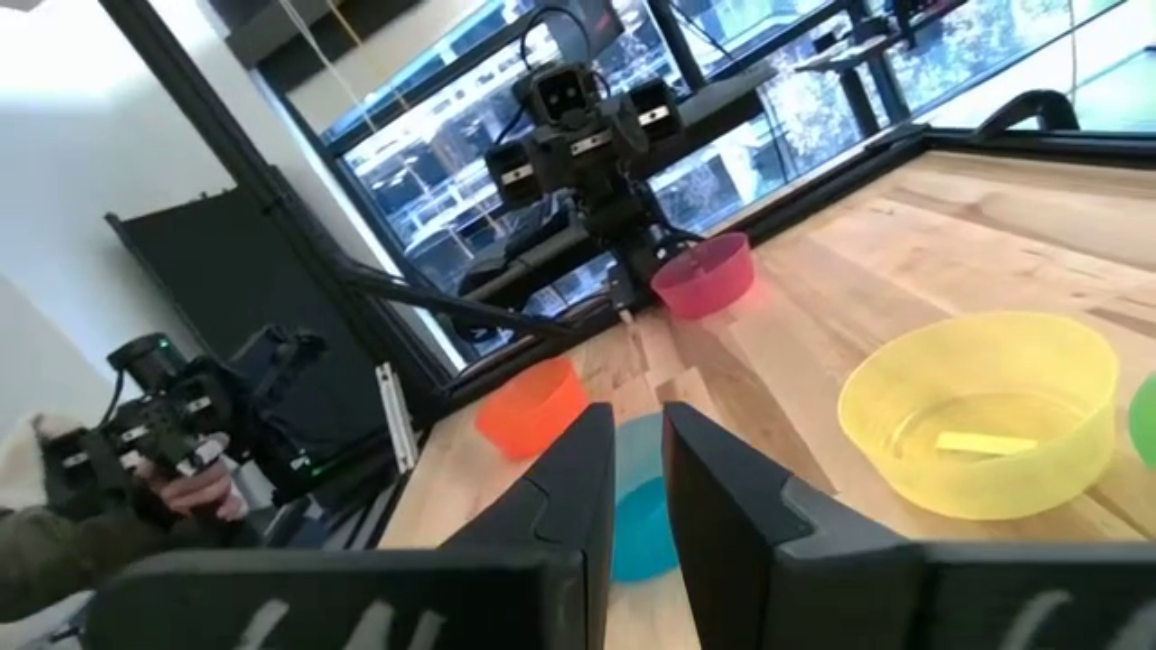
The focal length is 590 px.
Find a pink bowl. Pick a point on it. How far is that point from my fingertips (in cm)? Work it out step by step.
Where the fingertips would meet: at (645, 425), depth ~ 10.9 cm
Pink bowl: at (705, 278), depth ~ 62.7 cm
Ahead = object depth - fingertip depth = 62.7 - 10.9 = 51.8 cm
Right of the fingertips ~ 11.4 cm
Down from the fingertips ~ -6.8 cm
Distance = sqrt(ahead**2 + right**2 + down**2) = sqrt(51.8**2 + 11.4**2 + (-6.8)**2) = 53.5 cm
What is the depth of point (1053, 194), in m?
0.48
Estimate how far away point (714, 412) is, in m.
0.47
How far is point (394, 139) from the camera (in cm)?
358.2
